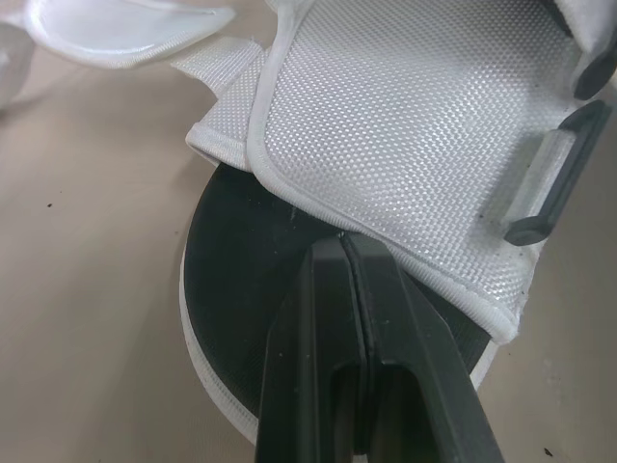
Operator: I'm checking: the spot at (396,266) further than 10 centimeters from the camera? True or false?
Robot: False
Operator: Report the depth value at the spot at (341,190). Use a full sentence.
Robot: The z-distance from the camera to the spot at (341,190) is 9.5 centimeters.
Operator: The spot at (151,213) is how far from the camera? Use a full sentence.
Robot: The estimated depth of the spot at (151,213) from the camera is 15.0 centimeters.
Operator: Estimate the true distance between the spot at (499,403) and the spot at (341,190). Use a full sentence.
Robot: The direct distance between the spot at (499,403) and the spot at (341,190) works out to 6.6 centimeters.
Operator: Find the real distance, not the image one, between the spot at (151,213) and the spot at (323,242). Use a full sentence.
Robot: The distance from the spot at (151,213) to the spot at (323,242) is 9.3 centimeters.
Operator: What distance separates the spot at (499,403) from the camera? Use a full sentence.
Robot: The distance from the camera to the spot at (499,403) comes out to 9.3 centimeters.
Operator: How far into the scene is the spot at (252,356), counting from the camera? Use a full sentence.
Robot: From the lens, the spot at (252,356) is about 8.8 centimeters away.
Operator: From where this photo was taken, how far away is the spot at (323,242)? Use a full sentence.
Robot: The depth at the spot at (323,242) is 8.5 centimeters.
